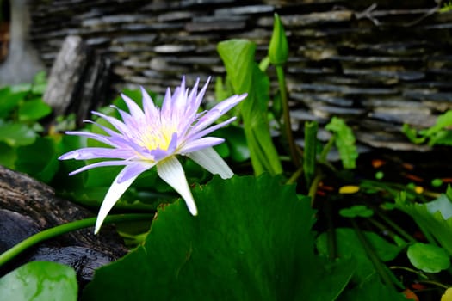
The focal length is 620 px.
Prompt: Check which of the purple lotus flower seen at (157, 142) and the green stem seen at (287, 115) is farther from the camera.
Response: The green stem is the more distant one.

Prompt: Range to the wooden log seen at (77, 79) (cm)?
Response: Approximately 104.2 cm.

Prompt: Are the camera and point (54, 203) separated by more than 90 cm? True or false?
Response: False.

Prompt: How far does the wooden log seen at (77, 79) sit from point (89, 57) (cm)?
Response: I'd say 5.8 cm.

Prompt: how far is it point (54, 203) to the purple lotus flower seen at (157, 142)
Answer in cm.
Response: It's about 12.0 cm.

Prompt: Checking: how far is point (89, 57) from my camera right now (cm)?
Response: 107.8 cm or so.

Prompt: Depth estimate for point (405, 24), please. Answer in cm.
Response: The depth is 64.9 cm.

Prompt: What's the z-distance of point (97, 68) from the camera (cm)?
Response: That's 106.5 cm.

